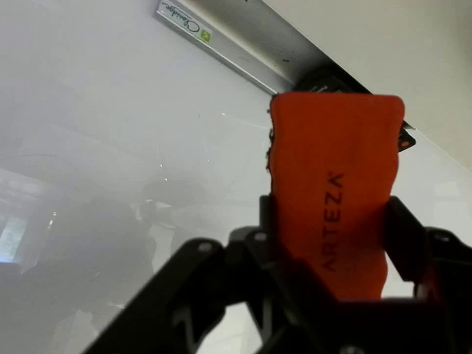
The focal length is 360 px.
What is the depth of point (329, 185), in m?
0.15
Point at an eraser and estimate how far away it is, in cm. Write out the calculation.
Position in the image: (335, 191)
Endpoints: (271, 193), (389, 198)
Span in the image = √((389 − 271)² + (198 − 193)²) = 118 px
Actual span ≈ 5.0 cm
Depth = focal length × actual span / span in the image = 360 × 5.0 / 118 = 15.3 cm
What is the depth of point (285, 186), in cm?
15.0
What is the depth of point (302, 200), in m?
0.15
